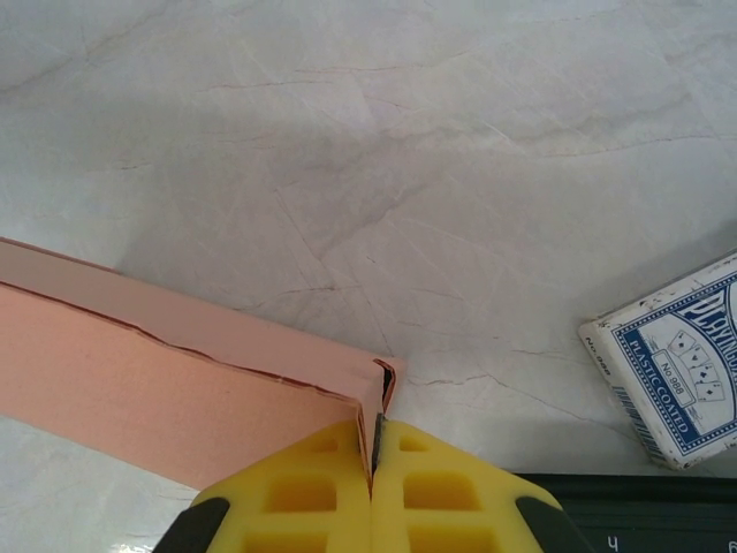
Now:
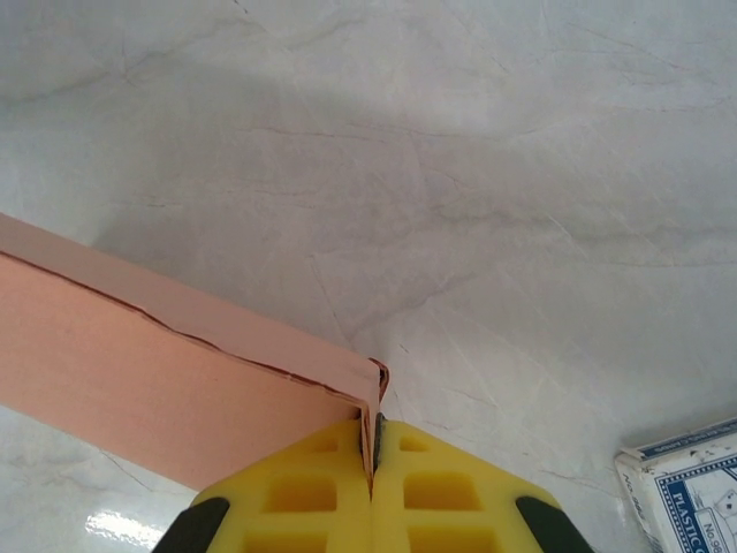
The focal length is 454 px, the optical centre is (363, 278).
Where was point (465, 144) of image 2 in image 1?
[403, 73]
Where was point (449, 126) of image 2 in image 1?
[386, 59]
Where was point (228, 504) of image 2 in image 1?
on the gripper
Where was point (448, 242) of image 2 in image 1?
[398, 160]
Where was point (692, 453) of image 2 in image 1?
[641, 303]
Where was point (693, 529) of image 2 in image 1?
[652, 370]
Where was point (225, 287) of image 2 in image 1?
[200, 230]
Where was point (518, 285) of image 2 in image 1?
[468, 188]
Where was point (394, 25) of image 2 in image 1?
out of view
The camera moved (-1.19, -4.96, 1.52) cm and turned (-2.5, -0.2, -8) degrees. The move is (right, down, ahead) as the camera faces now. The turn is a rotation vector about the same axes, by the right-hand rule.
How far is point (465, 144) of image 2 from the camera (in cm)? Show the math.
Match in image 1: (403, 73)
Lens distortion: small
Without the rotation = (403, 73) rotated by (2.5, 0.2, 8) degrees = (436, 57)
Shift in y = 57 - 144 = -87 px
Pixels from centre = 57 - 278 = -221 px
Depth = (focal length * move down - pixels from centre * move ahead) / shift = (454 * (-4.96) - (-221) * 1.52) / (-87) = (-2251.84 - (-335.92)) / (-87) = -1915.92 / (-87) = 22.0 cm
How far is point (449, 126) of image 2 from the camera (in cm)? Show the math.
Match in image 1: (386, 59)
Lens distortion: small
Without the rotation = (386, 59) rotated by (2.5, 0.2, 8) degrees = (420, 40)
Shift in y = 40 - 126 = -86 px
Pixels from centre = 40 - 278 = -238 px
Depth = (focal length * move down - pixels from centre * move ahead) / shift = (454 * (-4.96) - (-238) * 1.52) / (-86) = (-2251.84 - (-361.76)) / (-86) = -1890.08 / (-86) = 22.0 cm
